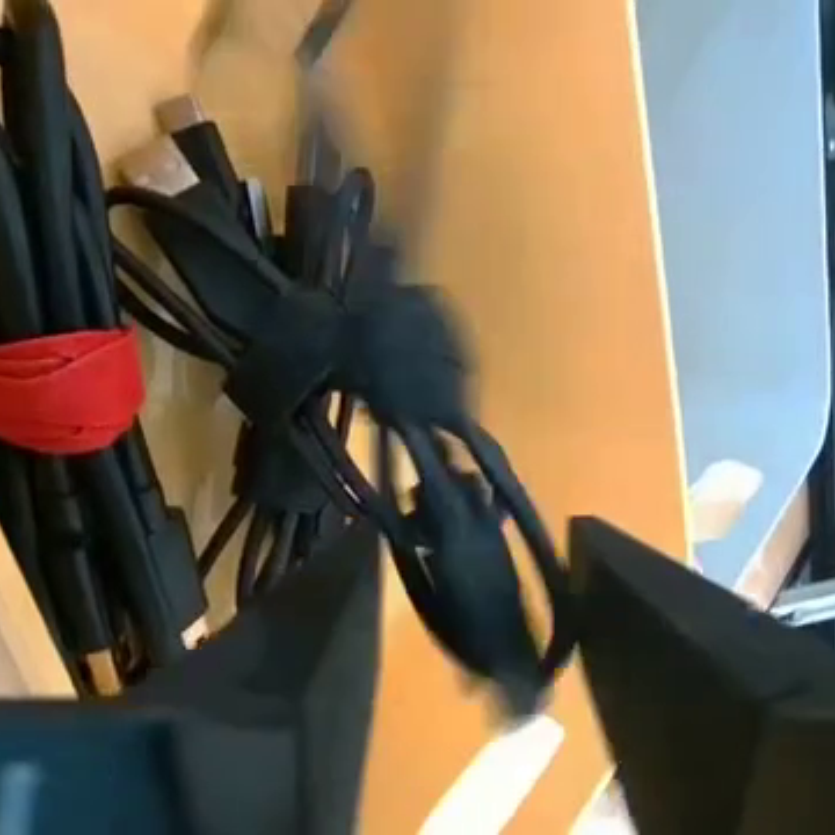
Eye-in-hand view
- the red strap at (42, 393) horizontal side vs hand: Left.
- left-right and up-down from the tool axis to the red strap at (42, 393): 66 millimeters to the left / 21 millimeters up.
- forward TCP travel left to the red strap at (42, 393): 10 millimeters.
